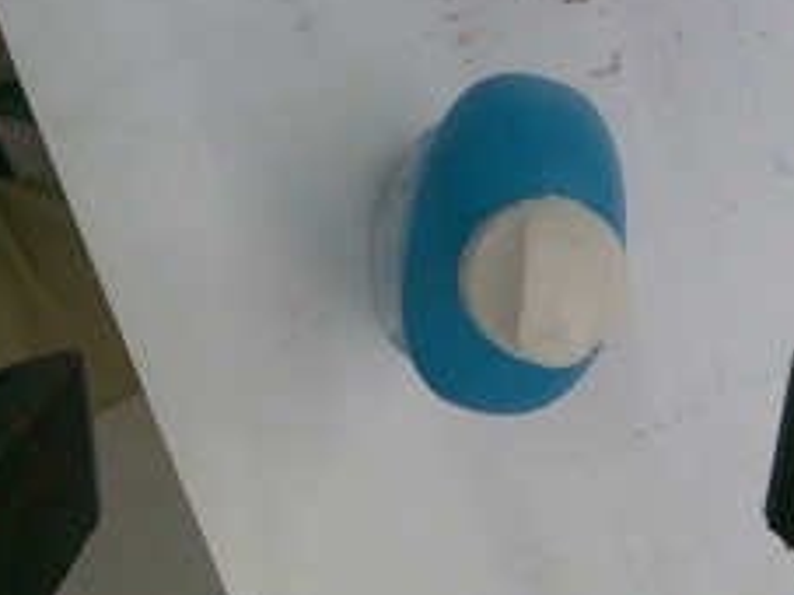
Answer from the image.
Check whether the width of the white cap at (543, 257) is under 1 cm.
no
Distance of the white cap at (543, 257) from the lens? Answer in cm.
about 14.5 cm
